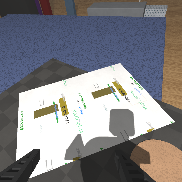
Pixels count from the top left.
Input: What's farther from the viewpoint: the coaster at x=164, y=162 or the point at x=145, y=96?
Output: The point at x=145, y=96
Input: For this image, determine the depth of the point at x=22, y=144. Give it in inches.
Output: About 9.5 inches
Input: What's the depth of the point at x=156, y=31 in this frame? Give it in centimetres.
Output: About 50.7 centimetres
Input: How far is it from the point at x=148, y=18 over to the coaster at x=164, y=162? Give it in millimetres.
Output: About 605 millimetres
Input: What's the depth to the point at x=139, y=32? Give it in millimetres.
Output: About 511 millimetres
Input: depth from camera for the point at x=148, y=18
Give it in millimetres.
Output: About 598 millimetres
